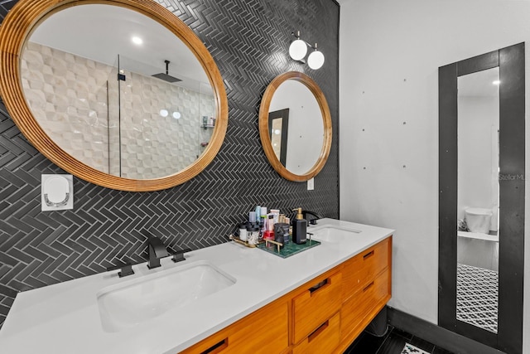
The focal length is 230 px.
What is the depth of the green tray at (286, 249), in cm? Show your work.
Edges: (257, 247), (320, 243)
Real span ≈ 38.2 cm
Span in the image = √((320 − 257)² + (247 − 243)²) = 63 px
Depth = focal length × real span / span in the image = 230 × 38.2 / 63 = 139.5 cm
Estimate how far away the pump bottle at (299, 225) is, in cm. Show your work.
Edges: (299, 207), (299, 244)
Real span ≈ 23.4 cm
Span in the image = 244 − 207 = 37 px
Depth = focal length × real span / span in the image = 230 × 23.4 / 37 = 145.5 cm
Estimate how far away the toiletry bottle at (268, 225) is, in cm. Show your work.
Edges: (270, 213), (268, 239)
Real span ≈ 17.6 cm
Span in the image = √((270 − 268)² + (239 − 213)²) = 26 px
Depth = focal length × real span / span in the image = 230 × 17.6 / 26 = 155.7 cm
